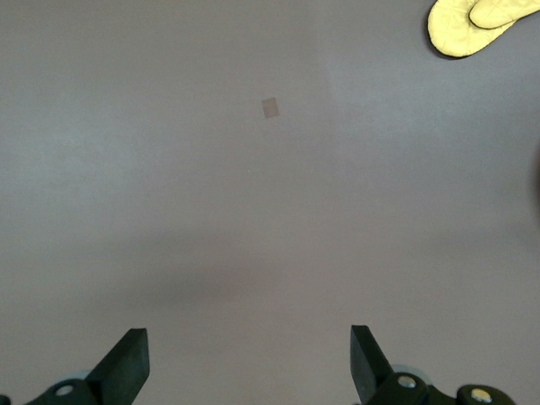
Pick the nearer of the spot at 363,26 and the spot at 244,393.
the spot at 363,26
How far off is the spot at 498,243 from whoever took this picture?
56.5 centimeters
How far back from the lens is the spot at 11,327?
62.4 centimeters
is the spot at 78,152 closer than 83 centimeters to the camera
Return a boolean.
true
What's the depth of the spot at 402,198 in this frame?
56.3 centimeters
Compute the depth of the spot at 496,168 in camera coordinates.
55.0 centimeters
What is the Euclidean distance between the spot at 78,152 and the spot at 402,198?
55.0 centimeters
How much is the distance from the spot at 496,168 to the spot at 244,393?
58.4 centimeters
